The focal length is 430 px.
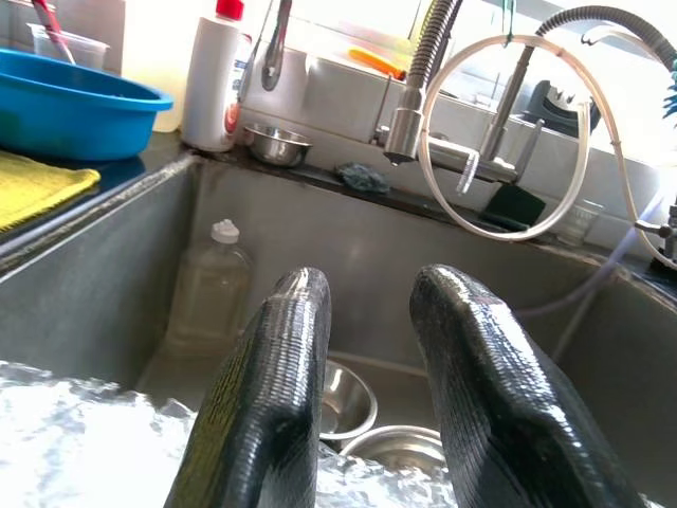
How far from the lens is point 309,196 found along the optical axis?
0.503 metres

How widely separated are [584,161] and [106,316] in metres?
0.565

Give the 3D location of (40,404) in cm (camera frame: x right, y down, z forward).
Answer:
(-8.5, 4.4, 11.8)

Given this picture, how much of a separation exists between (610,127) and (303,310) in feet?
1.708

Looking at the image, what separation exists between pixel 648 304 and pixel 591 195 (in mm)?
163

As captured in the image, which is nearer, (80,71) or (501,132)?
(80,71)

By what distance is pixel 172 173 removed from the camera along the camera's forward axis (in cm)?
39.7

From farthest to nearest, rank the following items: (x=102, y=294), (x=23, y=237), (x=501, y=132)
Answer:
(x=501, y=132) → (x=102, y=294) → (x=23, y=237)

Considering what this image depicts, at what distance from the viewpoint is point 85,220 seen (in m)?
0.258

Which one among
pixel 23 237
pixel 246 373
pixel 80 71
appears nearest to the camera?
pixel 246 373

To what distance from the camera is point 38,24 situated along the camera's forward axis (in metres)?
0.449

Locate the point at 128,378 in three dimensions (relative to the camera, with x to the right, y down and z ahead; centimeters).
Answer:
(-20.4, 12.4, 39.8)

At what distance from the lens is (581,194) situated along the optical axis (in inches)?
22.13

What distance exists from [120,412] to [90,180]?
223 mm

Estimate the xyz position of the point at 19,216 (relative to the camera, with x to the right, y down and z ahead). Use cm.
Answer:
(-17.2, -1.7, 22.2)

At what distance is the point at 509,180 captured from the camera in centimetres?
52.0

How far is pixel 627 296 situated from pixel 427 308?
53.1 cm

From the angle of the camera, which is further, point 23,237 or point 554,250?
point 554,250

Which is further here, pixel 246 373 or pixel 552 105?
pixel 552 105

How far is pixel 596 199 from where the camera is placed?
56.4 cm

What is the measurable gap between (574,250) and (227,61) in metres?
0.481

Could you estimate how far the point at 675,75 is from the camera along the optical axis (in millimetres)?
356

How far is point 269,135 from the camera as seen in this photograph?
518mm
